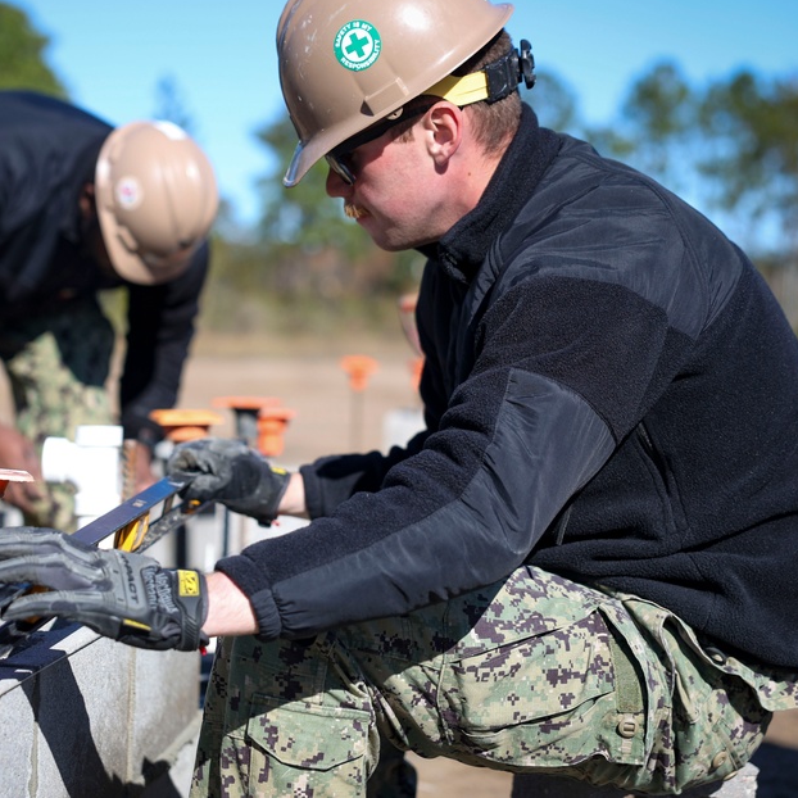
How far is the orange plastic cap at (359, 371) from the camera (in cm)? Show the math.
Edge pixels: (359, 354), (359, 392)
Real span: about 22.8 cm
Apparent span = 392 - 354 = 38 px
Focal length: about 1250 px
Distance = focal length * real span / apparent span = 1250 * 22.8 / 38 = 750.0 cm
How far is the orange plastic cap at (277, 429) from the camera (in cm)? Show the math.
Edge pixels: (280, 407), (266, 457)
Real span: about 20.4 cm
Apparent span = sqrt((280 - 266)^2 + (457 - 407)^2) = 52 px
Distance = focal length * real span / apparent span = 1250 * 20.4 / 52 = 490.4 cm
